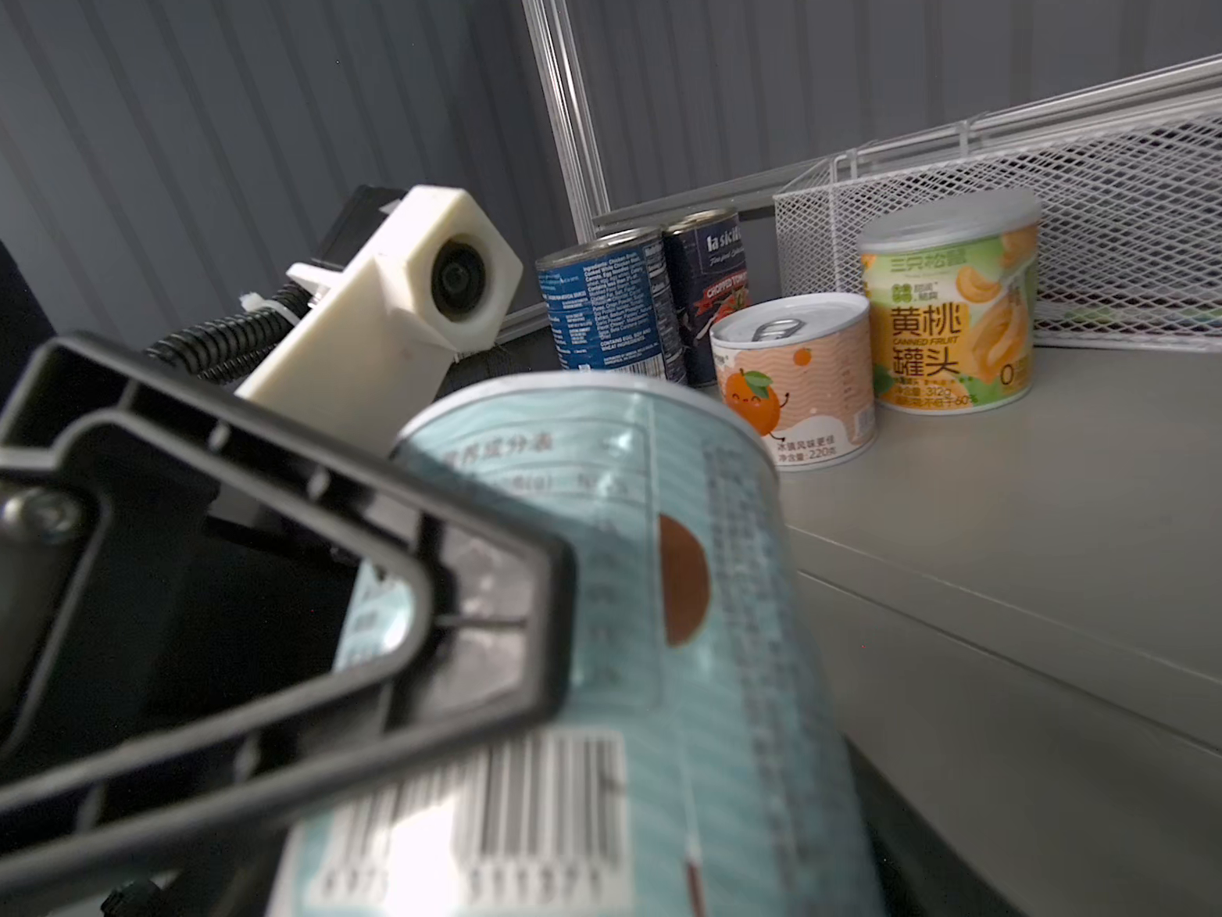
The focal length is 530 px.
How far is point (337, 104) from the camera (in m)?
0.639
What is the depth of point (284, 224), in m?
0.632
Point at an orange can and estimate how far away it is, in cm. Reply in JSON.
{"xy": [794, 345], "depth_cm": 23.3}
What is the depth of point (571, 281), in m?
0.316
